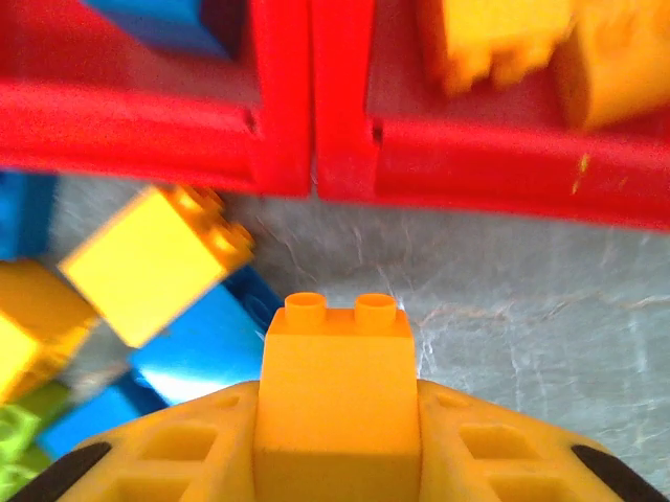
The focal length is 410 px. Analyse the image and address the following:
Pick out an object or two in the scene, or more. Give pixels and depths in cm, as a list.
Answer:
- orange-stocked red plastic bin (503,156): 9.7 cm

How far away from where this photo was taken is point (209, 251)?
0.117 metres

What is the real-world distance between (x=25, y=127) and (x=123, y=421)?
0.291 feet

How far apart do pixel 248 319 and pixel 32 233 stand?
87 millimetres

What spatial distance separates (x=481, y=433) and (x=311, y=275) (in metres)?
0.089

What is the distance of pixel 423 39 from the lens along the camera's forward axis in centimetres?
12.8

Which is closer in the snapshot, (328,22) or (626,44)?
(328,22)

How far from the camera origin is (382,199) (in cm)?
10.9

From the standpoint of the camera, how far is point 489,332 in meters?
0.148

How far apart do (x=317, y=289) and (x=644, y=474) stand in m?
0.141

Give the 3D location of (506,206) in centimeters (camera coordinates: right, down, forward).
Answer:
(4.4, -1.1, 10.8)

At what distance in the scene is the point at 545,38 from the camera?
0.344 feet

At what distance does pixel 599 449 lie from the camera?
0.063 m

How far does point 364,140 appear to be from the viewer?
94 millimetres

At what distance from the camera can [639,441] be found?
15.1 cm

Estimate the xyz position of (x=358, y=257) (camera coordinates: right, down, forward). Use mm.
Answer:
(7, 4, 147)

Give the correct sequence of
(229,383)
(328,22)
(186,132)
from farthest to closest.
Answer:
(229,383)
(186,132)
(328,22)

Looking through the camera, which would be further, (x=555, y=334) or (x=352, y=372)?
(x=555, y=334)
